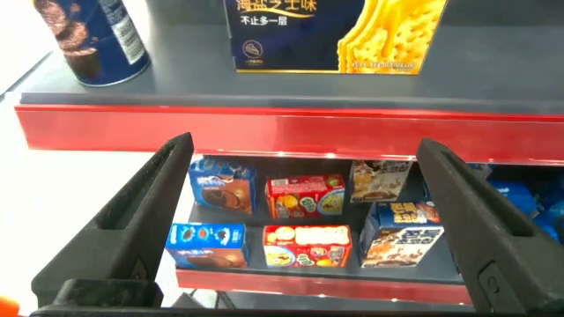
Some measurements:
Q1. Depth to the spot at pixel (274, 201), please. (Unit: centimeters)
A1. Approximately 53.2 centimeters.

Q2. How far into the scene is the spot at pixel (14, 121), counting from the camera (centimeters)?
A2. It's 22.8 centimeters away.

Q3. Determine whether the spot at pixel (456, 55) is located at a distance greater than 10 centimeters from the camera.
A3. Yes.

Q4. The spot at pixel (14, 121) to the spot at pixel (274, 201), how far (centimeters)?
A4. Straight line: 37.9 centimeters.

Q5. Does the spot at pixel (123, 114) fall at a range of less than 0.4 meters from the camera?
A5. Yes.

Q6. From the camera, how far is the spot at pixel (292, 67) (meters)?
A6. 0.235 meters from the camera.

